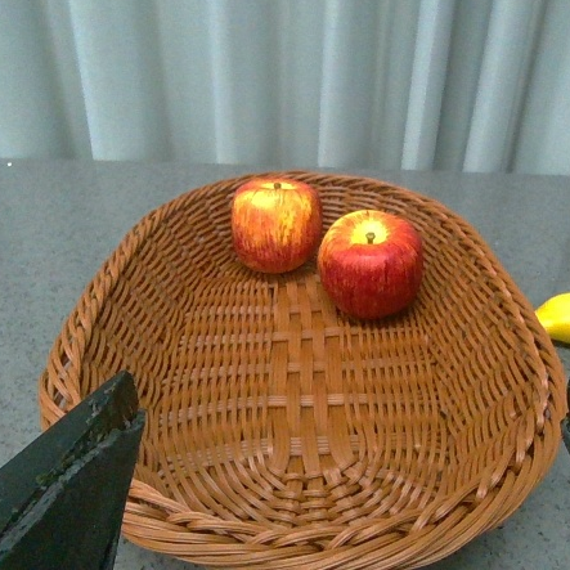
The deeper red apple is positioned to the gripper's right.
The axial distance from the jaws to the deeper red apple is 197 mm.
